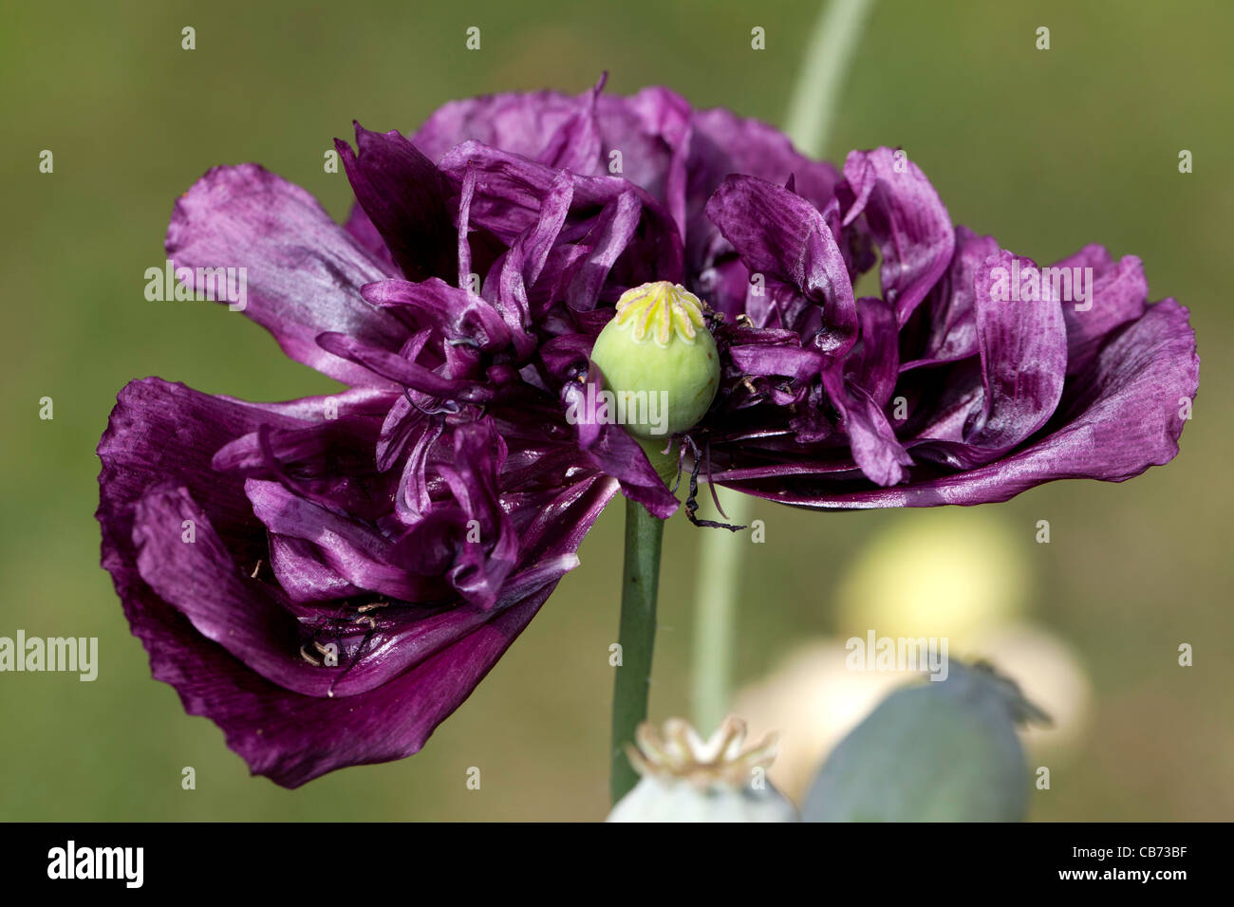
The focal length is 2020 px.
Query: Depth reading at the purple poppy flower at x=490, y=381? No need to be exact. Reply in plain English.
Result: Somewhere near 195 mm.
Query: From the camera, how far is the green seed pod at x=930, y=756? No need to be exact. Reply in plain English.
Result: I'd say 200 mm.
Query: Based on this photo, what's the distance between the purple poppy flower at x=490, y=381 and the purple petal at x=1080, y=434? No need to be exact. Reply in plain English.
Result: Roughly 56 mm in a straight line.
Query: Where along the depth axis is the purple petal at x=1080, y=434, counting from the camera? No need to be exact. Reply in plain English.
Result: The depth is 192 mm.
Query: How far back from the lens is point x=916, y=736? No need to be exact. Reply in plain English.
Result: It's roughly 202 mm from the lens.
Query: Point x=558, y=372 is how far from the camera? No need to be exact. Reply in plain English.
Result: I'd say 198 mm.
